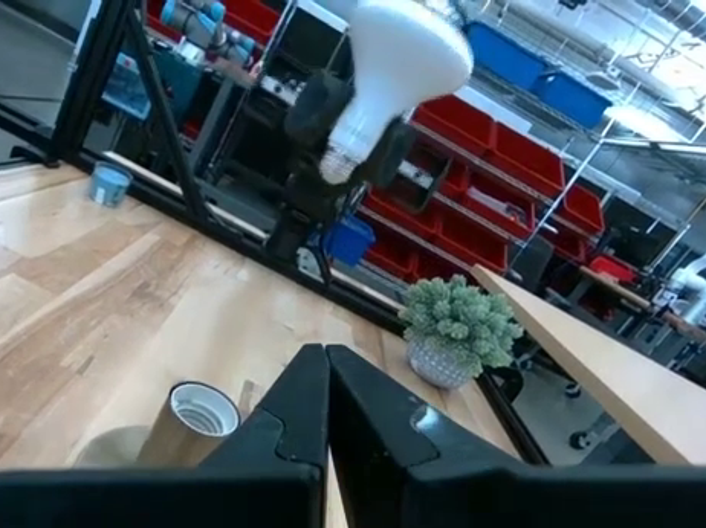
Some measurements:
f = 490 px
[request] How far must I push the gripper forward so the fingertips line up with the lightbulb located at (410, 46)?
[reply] The lightbulb located at (410, 46): 0.241 m.
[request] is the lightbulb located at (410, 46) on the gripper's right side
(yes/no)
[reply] yes
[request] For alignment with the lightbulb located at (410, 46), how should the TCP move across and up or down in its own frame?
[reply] Move 0.070 m right and 0.082 m up.
